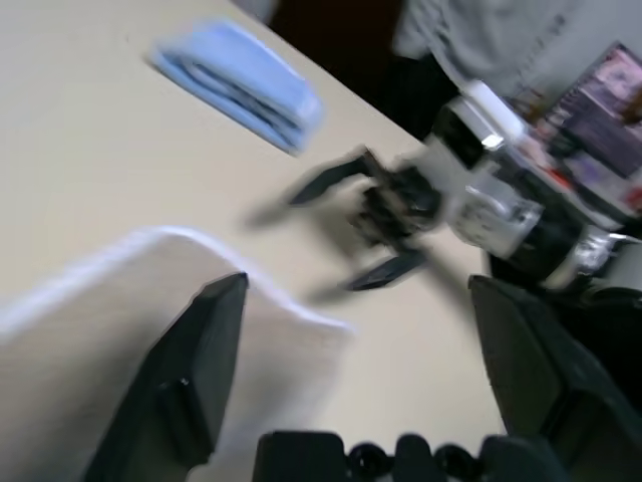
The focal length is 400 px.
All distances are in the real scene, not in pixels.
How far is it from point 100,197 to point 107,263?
0.06 m

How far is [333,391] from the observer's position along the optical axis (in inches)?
10.29

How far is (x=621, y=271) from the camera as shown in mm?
310

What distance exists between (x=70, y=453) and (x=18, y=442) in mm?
19

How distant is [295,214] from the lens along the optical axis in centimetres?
36.5

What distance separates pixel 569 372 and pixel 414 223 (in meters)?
0.23

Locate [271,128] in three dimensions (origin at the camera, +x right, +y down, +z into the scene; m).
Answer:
(-0.055, -0.128, 0.427)

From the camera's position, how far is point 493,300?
0.11 meters

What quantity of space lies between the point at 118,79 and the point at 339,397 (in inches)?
13.06

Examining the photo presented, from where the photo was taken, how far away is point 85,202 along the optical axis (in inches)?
9.94

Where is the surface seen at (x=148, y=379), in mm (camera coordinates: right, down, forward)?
(-33, 25, 75)

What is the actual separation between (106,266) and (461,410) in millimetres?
279

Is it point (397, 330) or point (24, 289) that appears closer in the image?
point (24, 289)

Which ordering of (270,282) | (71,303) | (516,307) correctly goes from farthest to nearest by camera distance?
(270,282) → (71,303) → (516,307)

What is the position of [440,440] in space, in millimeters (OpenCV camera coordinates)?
(85, 139, 284)

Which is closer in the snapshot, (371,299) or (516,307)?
(516,307)

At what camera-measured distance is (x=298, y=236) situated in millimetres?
346

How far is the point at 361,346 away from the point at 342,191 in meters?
0.19

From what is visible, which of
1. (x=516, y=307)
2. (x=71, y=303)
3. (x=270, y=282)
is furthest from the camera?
(x=270, y=282)

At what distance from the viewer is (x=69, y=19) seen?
1.233 feet

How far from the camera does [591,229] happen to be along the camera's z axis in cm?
32.2

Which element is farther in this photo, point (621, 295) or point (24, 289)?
point (621, 295)

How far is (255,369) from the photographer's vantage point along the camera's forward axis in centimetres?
23.9
